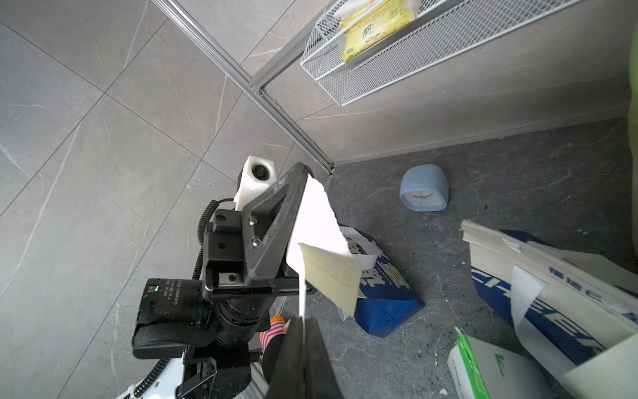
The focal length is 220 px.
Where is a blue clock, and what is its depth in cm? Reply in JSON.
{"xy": [424, 192], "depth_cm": 49.2}
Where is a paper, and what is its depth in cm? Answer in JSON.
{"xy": [315, 229], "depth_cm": 13.6}
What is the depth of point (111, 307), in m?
0.548
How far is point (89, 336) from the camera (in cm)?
52.3
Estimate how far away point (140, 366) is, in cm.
58.4
